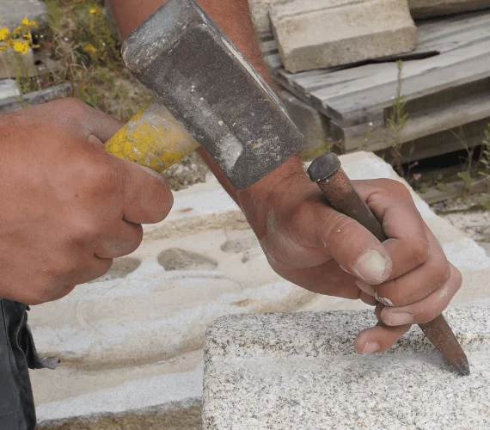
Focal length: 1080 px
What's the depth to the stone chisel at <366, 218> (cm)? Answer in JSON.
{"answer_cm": 71.4}
